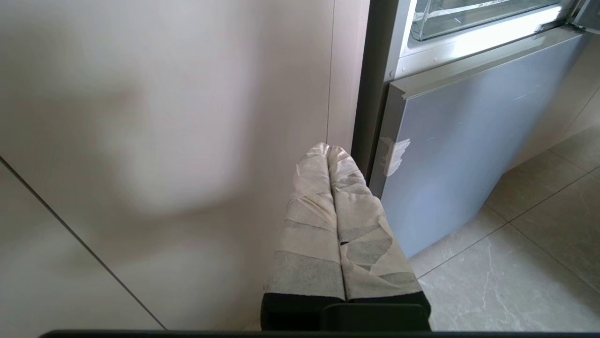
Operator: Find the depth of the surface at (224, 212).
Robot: ~0.608 metres.
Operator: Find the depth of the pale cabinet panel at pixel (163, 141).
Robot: ~0.450 metres.
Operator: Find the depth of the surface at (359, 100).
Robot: ~0.634 metres.
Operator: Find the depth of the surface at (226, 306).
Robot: ~0.851 metres.
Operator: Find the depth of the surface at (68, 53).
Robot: ~0.332 metres.
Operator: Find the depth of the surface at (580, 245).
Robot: ~1.170 metres.
